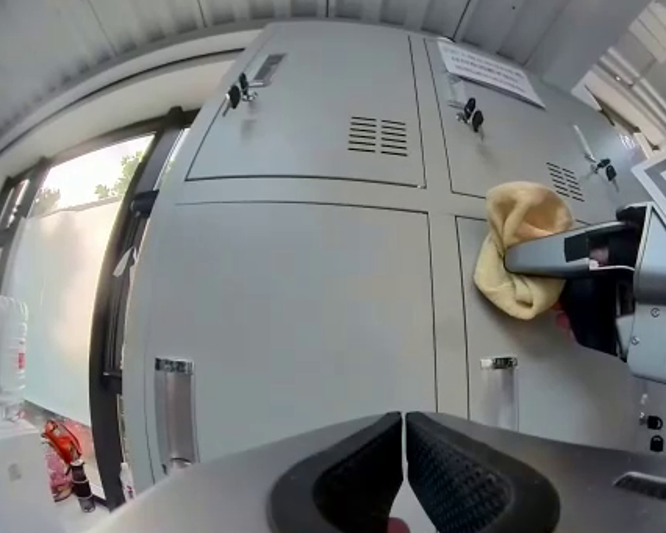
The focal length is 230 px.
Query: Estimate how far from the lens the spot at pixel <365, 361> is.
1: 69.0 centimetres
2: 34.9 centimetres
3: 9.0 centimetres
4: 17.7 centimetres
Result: 4
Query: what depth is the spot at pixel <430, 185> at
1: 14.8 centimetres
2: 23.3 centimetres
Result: 2
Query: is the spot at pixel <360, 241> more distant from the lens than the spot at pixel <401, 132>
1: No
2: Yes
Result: 1
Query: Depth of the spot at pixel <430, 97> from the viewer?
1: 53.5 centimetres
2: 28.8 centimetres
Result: 2
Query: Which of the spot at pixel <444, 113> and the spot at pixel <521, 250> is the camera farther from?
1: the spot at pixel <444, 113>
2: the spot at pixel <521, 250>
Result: 1
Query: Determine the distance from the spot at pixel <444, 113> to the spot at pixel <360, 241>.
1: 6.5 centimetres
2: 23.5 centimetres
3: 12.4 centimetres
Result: 2
